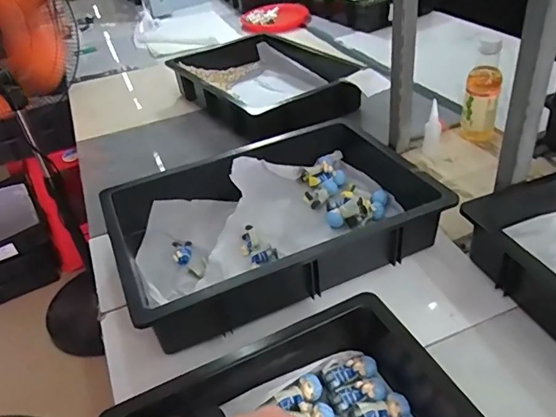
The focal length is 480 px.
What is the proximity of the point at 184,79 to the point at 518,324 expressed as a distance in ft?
2.992

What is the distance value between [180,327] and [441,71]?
4.338 ft

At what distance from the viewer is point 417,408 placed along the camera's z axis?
507 millimetres

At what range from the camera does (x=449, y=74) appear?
156.5 cm

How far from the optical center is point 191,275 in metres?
0.709

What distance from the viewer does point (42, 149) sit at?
1617mm

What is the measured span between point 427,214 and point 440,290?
106 mm

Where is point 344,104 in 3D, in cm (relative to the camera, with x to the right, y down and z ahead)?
(14.9, -23.1, 107.8)

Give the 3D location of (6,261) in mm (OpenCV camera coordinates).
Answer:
(-957, 188, 1706)

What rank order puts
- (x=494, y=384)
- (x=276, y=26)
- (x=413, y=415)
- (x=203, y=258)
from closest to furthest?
1. (x=413, y=415)
2. (x=494, y=384)
3. (x=203, y=258)
4. (x=276, y=26)

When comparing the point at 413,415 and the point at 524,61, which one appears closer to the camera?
the point at 413,415

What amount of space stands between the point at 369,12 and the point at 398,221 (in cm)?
107.3

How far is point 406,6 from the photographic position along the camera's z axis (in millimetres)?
803

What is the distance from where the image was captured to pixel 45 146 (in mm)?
1608

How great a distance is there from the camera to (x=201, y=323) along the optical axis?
23.18 inches

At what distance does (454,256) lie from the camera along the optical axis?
0.697 m

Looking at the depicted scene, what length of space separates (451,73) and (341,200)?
100.1cm

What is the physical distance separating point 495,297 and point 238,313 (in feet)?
1.105

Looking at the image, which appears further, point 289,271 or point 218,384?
point 289,271

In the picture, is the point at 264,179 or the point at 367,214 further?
the point at 264,179

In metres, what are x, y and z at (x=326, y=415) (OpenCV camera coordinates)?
(0.051, 0.216, 0.506)

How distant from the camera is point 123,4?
209.5 centimetres

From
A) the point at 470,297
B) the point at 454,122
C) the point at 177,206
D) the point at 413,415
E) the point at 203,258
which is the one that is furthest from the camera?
the point at 454,122
